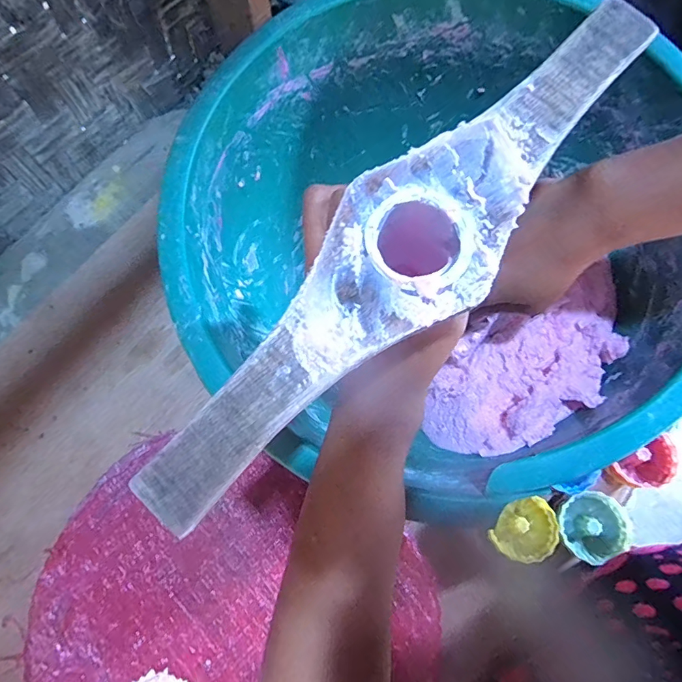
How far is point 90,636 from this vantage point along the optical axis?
415 millimetres

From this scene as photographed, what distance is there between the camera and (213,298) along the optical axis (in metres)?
0.378

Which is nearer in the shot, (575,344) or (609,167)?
(609,167)

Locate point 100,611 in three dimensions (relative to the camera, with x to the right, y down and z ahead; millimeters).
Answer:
(-230, 258, 423)

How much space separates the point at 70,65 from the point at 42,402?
1.354ft

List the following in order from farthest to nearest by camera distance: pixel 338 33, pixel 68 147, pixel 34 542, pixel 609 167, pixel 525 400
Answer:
1. pixel 68 147
2. pixel 34 542
3. pixel 338 33
4. pixel 525 400
5. pixel 609 167

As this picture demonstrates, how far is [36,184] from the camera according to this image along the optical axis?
608 millimetres

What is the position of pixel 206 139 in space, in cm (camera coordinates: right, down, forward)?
(-11.2, -16.8, 36.9)

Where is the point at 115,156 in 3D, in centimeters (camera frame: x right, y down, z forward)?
(-33.8, -27.6, 66.4)

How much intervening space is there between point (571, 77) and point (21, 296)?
2.210 feet

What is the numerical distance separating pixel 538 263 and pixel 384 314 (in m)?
0.173

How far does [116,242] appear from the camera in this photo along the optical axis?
1.781 feet

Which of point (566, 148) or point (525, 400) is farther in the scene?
point (566, 148)

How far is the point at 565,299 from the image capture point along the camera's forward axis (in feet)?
1.278

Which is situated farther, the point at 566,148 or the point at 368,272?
the point at 566,148

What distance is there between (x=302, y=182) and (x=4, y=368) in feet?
1.305

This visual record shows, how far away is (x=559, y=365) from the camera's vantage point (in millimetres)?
380

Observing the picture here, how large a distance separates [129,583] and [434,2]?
24.26 inches

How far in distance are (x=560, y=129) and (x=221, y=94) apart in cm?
28.4

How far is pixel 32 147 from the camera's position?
0.574 m

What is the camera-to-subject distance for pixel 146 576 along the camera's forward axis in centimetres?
43.3

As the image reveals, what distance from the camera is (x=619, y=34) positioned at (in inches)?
7.79

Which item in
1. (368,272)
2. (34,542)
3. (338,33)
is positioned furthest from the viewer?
(34,542)
